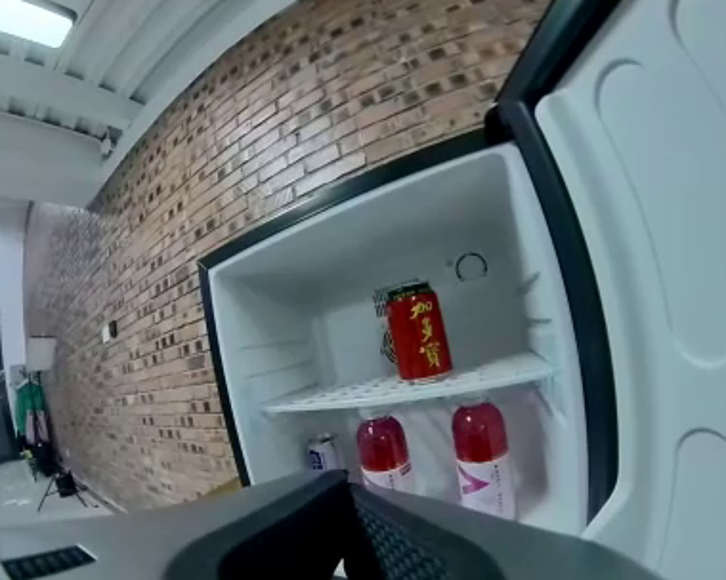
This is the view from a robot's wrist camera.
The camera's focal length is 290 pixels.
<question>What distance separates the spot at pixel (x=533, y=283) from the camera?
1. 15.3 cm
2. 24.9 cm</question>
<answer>2</answer>
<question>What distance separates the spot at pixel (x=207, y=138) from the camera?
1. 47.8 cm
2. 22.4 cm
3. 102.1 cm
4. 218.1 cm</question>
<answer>3</answer>
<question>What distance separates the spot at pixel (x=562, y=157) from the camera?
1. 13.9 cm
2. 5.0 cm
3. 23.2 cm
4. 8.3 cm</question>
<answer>1</answer>
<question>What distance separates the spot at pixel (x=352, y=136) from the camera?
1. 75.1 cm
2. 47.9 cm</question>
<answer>1</answer>
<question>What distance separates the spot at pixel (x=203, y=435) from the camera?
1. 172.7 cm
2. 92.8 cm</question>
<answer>2</answer>
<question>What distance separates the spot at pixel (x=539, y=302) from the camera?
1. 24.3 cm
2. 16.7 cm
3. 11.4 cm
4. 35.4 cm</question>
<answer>1</answer>
